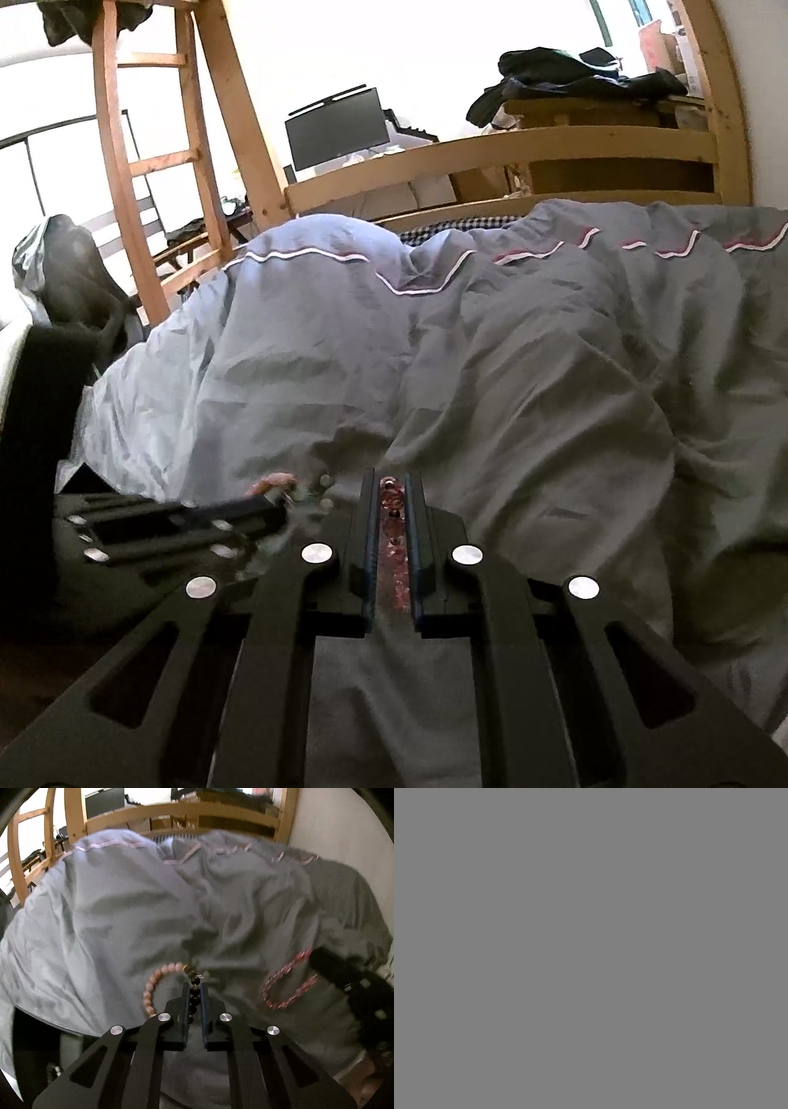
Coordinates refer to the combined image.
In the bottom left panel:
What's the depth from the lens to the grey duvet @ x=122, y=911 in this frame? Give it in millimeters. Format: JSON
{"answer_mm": 167}
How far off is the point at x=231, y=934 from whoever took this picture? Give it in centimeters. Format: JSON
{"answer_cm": 18.2}
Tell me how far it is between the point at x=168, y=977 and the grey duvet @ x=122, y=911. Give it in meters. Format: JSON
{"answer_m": 0.100}
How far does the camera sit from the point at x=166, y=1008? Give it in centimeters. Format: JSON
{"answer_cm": 9.1}
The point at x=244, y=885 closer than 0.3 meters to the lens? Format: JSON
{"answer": true}
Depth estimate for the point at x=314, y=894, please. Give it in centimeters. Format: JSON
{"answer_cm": 26.5}
